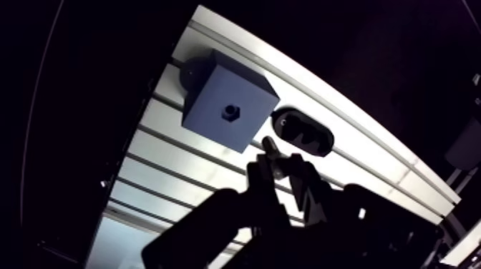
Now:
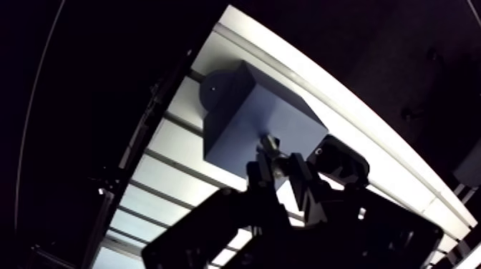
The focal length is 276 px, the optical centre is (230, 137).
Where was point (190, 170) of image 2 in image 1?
[177, 143]
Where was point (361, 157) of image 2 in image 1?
[326, 128]
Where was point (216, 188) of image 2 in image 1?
[199, 158]
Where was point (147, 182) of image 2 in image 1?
[141, 154]
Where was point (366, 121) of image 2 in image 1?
[327, 96]
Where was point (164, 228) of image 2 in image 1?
[157, 197]
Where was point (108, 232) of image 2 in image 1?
[108, 202]
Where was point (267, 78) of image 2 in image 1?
[231, 61]
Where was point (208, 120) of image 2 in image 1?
[187, 98]
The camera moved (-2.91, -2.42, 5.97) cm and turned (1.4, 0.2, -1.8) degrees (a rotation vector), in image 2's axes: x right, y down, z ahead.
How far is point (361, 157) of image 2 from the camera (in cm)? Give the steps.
Match in image 1: (326, 128)
Lens distortion: too large to triangulate
Depth by eye ≈ 31.5 cm
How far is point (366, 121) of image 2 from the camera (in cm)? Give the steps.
Match in image 1: (327, 96)
Lens distortion: too large to triangulate
Depth by eye ≈ 29.5 cm
